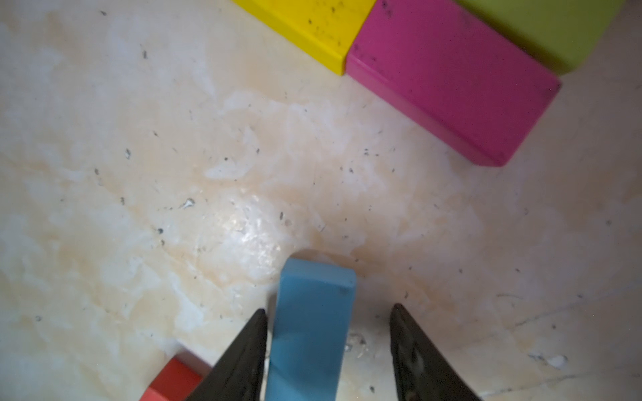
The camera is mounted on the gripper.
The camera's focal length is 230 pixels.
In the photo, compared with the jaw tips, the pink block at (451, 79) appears higher.
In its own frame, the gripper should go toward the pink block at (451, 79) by 3.9 cm to the right and 8.7 cm up.
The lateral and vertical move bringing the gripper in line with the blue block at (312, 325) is 0.4 cm to the left and 1.1 cm up.
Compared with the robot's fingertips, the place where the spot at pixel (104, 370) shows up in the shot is lower.
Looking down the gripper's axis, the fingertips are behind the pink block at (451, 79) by 1.5 cm.
